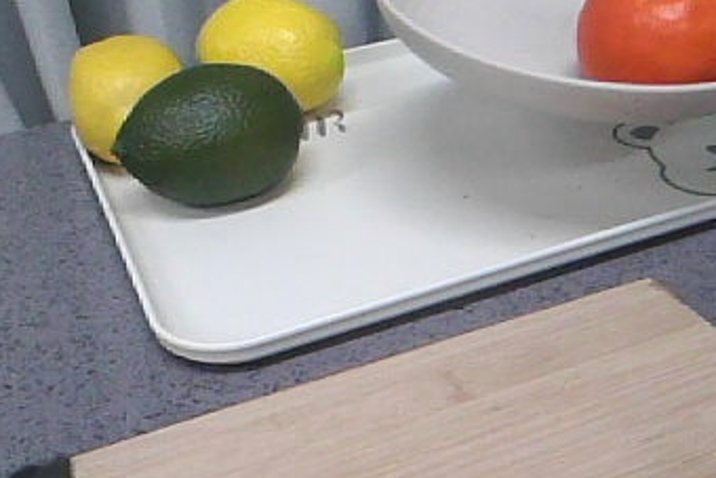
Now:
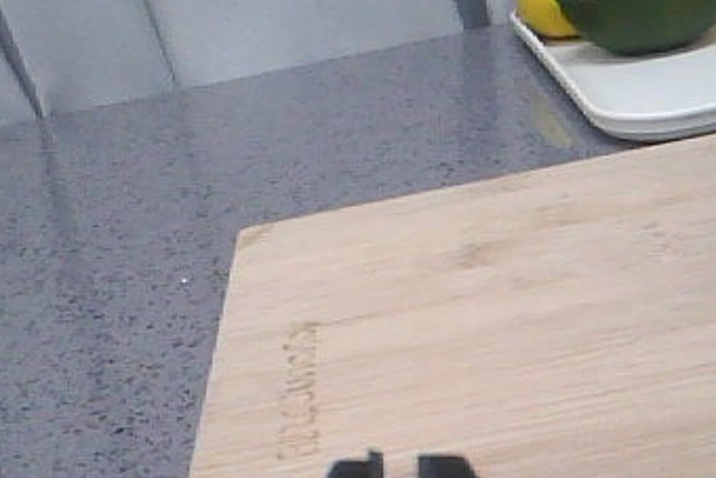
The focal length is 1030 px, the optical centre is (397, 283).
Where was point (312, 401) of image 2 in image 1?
out of view
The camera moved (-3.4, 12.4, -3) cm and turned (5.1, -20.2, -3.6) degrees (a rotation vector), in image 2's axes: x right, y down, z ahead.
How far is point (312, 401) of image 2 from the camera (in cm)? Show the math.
Same point in image 1: out of view, so can't triangulate
Depth by eye ~ 25.7 cm
